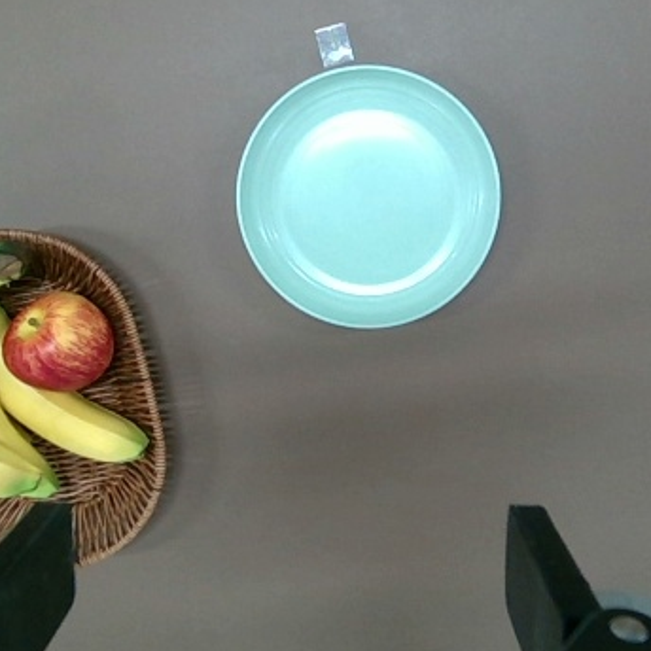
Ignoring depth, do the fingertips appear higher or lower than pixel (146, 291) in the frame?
lower
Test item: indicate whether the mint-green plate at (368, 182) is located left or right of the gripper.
right
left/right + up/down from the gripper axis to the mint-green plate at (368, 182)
right: 0.032 meters, then up: 0.073 meters
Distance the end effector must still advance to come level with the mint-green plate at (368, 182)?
0.412 meters
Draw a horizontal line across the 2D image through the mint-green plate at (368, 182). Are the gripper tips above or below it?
below
